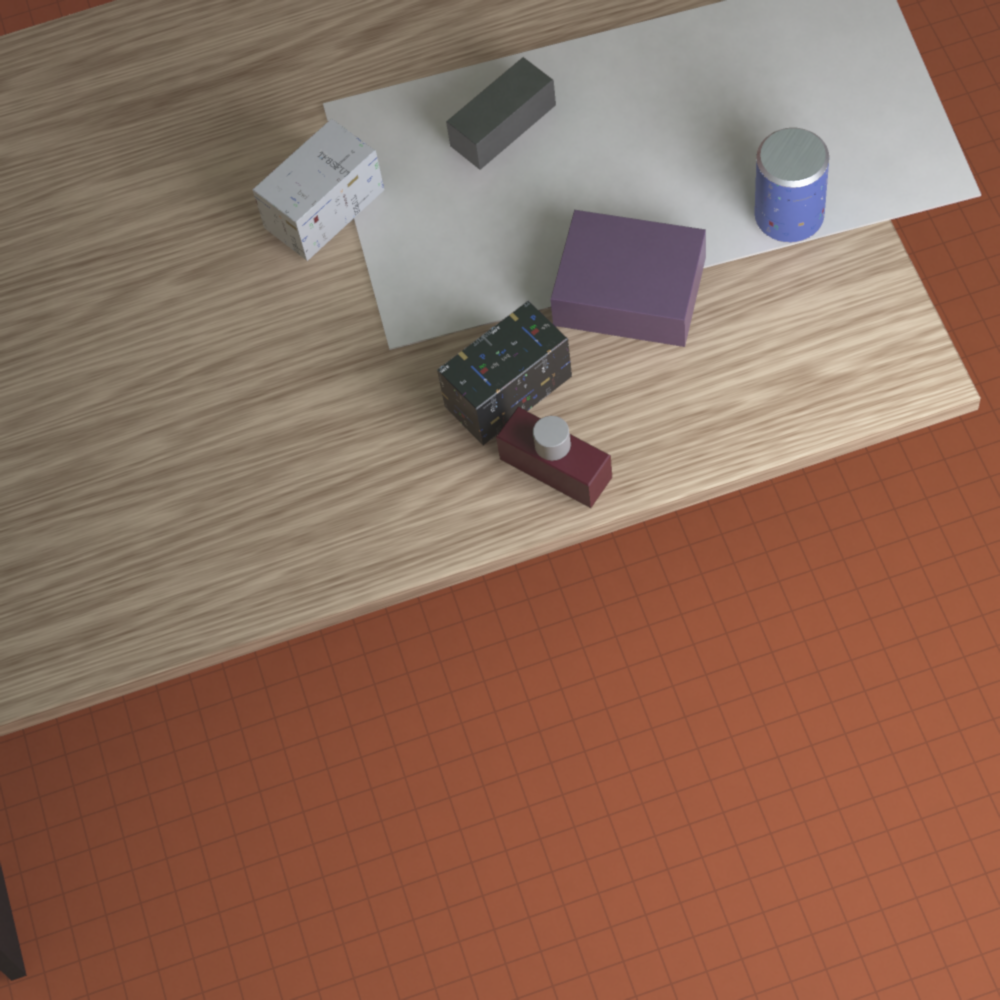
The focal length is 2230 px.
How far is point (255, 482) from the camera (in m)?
2.282
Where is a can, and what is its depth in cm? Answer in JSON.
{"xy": [791, 184], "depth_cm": 226.2}
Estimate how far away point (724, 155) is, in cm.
241.6
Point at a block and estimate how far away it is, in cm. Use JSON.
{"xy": [562, 473], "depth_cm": 220.4}
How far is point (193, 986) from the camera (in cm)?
274.9
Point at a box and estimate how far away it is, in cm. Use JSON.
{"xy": [629, 278], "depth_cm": 229.0}
